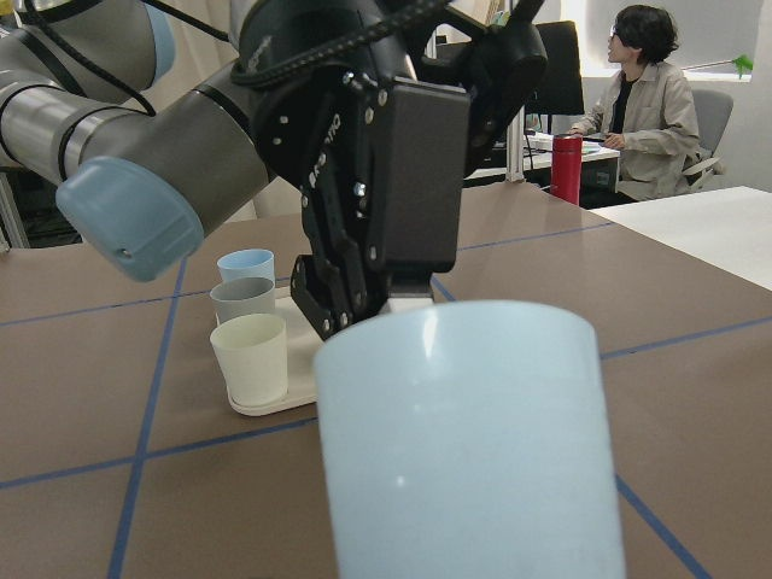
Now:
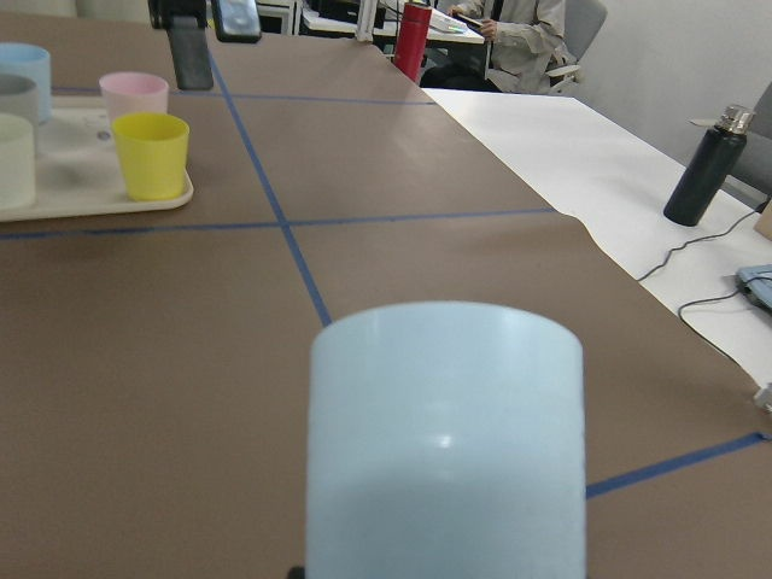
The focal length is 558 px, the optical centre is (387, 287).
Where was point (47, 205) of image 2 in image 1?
[298, 392]
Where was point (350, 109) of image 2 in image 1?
[532, 246]
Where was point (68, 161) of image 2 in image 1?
[301, 345]
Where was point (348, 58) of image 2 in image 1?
[508, 199]
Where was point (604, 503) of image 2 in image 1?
out of view
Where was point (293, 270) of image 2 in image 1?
hidden
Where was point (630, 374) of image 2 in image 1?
out of view
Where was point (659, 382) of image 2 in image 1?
out of view
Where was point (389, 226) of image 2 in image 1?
[632, 359]
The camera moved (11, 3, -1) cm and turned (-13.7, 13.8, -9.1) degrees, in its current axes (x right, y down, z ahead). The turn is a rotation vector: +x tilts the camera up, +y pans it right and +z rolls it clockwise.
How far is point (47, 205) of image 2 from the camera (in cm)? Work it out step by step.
In image 1: (298, 392)
Lens distortion: small
Corrected for the turn = (298, 392) rotated by (13.7, -13.8, 9.1) degrees = (148, 232)
Disparity in x = 148 - 47 = 101 px
Pixels from centre = 148 - 387 = -239 px
Depth = (focal length * move right - pixels from centre * move ahead) / disparity = (558 * 11 - (-239) * (-1)) / 101 = (6138 - 239) / 101 = 5899 / 101 = 58.4 cm
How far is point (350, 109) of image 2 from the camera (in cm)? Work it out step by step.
In image 1: (532, 246)
Lens distortion: small
Corrected for the turn = (532, 246) rotated by (13.7, -13.8, 9.1) degrees = (413, 124)
Disparity in x = 413 - 350 = 63 px
Pixels from centre = 413 - 387 = 26 px
Depth = (focal length * move right - pixels from centre * move ahead) / disparity = (558 * 11 - 26 * (-1)) / 63 = (6138 - (-26)) / 63 = 6164 / 63 = 97.8 cm
